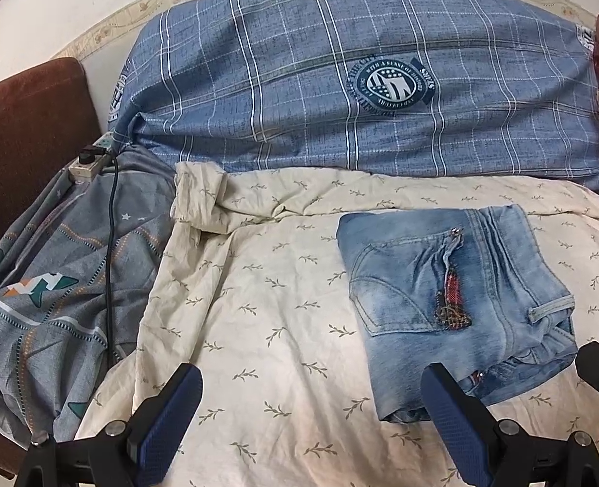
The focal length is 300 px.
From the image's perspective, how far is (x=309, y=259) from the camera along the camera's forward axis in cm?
36.6

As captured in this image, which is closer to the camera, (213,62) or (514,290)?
(514,290)

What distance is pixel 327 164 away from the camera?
19.29 inches

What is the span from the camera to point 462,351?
0.563 feet

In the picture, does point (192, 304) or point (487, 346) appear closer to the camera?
point (487, 346)

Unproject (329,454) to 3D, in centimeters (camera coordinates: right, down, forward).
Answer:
(2.2, 16.1, 18.5)

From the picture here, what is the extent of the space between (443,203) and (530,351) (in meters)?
0.273

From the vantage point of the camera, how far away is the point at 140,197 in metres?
0.447

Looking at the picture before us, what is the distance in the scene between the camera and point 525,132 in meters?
0.425

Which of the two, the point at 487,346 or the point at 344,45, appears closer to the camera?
the point at 487,346

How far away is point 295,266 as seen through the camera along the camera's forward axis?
0.361m

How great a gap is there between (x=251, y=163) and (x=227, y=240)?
0.554ft

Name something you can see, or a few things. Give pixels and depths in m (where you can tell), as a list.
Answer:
- blue plaid duvet (359, 88): 0.452 m
- light blue jeans (451, 306): 0.210 m
- brown headboard (17, 127)
- grey patterned blanket (50, 281)
- black cable (109, 252)
- cream leaf-print sheet (263, 340): 0.276 m

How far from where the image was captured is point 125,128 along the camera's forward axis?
48.1 centimetres

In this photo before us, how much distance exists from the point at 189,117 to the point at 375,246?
41.2 cm

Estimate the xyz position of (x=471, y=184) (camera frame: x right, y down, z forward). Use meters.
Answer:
(0.288, -0.110, 0.436)

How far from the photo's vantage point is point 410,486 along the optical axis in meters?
0.153

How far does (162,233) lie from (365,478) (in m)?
0.373
